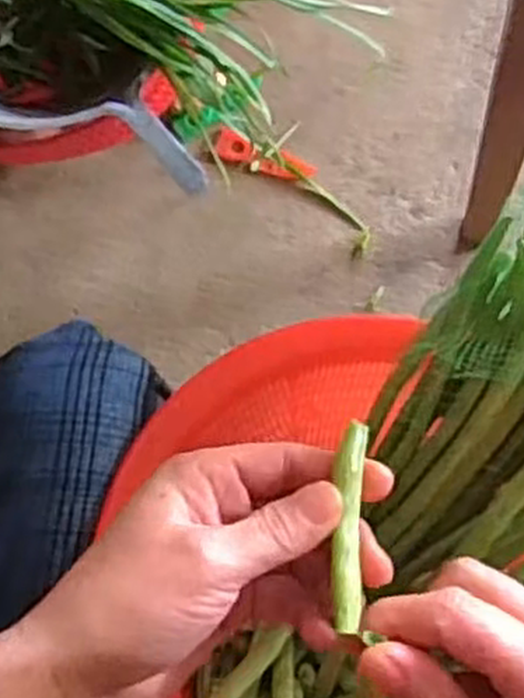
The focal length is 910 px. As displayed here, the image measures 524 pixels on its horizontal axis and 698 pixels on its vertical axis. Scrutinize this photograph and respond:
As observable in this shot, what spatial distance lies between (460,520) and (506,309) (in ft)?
0.34

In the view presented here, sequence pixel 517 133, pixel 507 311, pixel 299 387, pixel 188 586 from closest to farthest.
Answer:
pixel 188 586
pixel 507 311
pixel 299 387
pixel 517 133

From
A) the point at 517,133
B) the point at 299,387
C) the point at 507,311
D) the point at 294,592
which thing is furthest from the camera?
the point at 517,133

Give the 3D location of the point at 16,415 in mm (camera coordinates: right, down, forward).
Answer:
(-111, 30, 405)

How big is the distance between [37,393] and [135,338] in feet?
1.45

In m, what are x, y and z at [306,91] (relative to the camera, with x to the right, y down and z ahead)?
(0.043, -0.255, 0.897)

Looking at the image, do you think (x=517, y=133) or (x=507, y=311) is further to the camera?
(x=517, y=133)

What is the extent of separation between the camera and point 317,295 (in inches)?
33.76

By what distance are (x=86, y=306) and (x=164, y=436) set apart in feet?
1.46

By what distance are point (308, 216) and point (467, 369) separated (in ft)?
1.55

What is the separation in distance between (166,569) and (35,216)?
2.038ft

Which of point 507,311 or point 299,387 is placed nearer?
point 507,311

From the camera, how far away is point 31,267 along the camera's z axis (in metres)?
0.84

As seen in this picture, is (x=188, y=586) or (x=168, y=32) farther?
(x=168, y=32)

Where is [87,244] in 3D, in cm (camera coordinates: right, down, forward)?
(-16.4, -9.8, 84.1)

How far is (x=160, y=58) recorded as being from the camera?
683 mm

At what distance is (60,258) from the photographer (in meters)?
0.84

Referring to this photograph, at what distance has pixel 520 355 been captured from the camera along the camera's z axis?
40.1 centimetres

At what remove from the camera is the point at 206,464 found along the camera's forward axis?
320 millimetres

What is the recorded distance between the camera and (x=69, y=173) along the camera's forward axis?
846 mm

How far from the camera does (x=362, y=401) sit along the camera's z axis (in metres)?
0.46

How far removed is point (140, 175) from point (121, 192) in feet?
0.08

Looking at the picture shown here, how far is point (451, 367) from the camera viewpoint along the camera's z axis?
42.3cm
